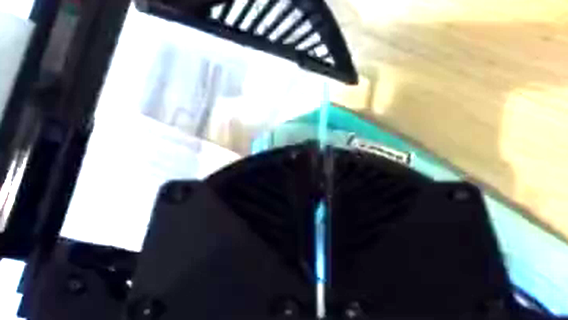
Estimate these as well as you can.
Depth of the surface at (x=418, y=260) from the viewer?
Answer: 127mm
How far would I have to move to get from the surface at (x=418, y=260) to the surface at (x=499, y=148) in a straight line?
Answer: 209mm
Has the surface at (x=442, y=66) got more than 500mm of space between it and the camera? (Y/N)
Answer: N
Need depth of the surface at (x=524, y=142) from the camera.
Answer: 311mm
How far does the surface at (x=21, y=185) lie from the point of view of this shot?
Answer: 188mm
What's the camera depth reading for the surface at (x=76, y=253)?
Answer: 207mm
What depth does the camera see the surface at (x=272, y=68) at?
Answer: 332mm
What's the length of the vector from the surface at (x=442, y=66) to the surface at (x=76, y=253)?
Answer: 209mm
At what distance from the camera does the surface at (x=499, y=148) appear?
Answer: 314mm
